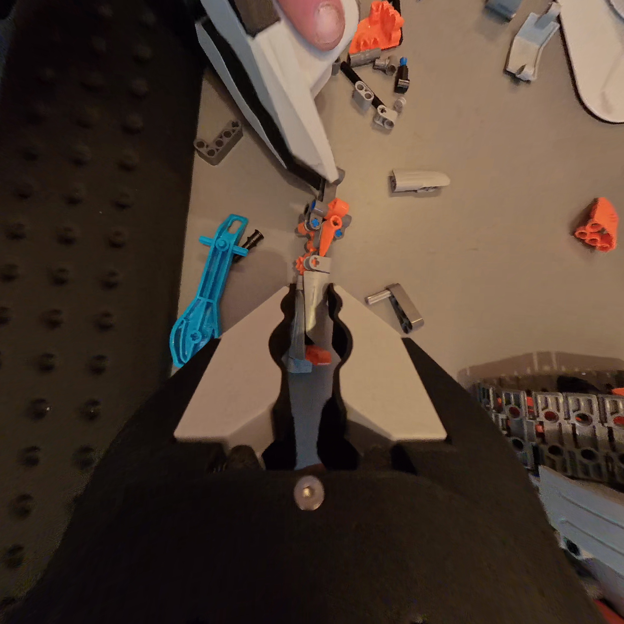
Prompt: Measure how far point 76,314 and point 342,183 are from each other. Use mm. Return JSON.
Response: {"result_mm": 170}

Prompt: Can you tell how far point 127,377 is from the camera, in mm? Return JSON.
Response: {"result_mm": 132}

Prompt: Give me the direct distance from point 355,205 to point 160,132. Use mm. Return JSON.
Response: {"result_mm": 122}

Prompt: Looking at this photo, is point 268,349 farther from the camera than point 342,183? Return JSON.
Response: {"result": false}

